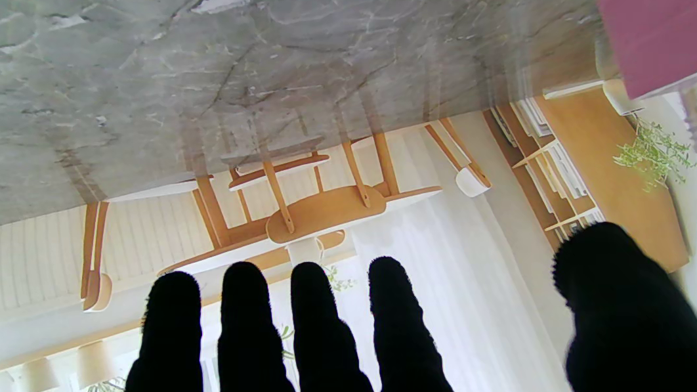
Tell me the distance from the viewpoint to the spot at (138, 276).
Close to 46.9 centimetres.
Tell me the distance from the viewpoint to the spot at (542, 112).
Close to 62.5 centimetres.
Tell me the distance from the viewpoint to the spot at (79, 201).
Close to 45.2 centimetres.
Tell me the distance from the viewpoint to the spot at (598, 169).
Close to 59.5 centimetres.
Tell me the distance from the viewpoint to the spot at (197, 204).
Close to 51.4 centimetres.
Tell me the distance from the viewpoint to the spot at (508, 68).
Close to 42.3 centimetres.
